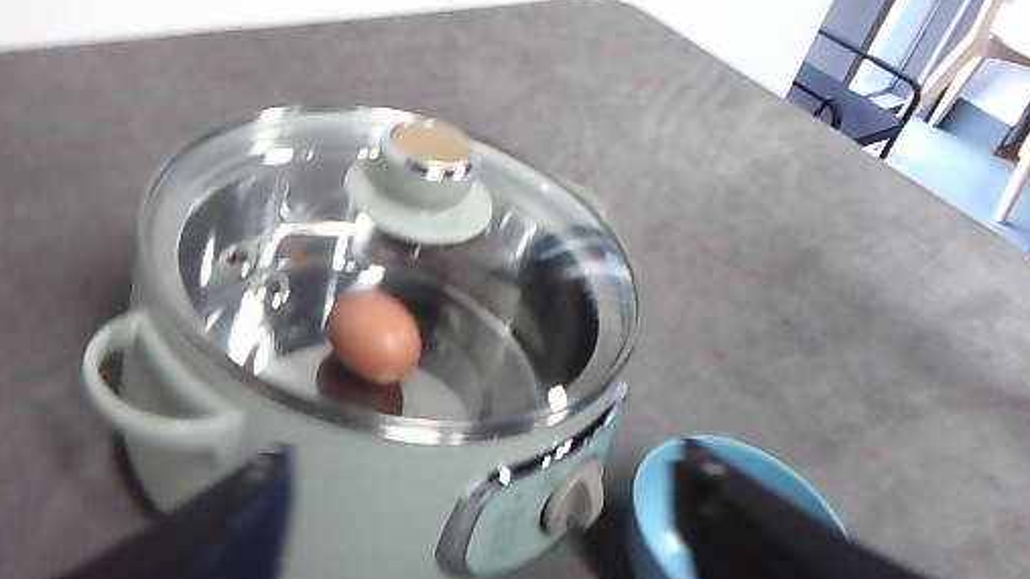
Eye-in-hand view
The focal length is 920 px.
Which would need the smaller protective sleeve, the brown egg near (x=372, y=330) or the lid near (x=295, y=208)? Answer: the brown egg
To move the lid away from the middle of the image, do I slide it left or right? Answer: left
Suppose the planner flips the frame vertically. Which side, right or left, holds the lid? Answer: left
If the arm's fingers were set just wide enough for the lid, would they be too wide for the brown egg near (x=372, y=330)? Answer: yes
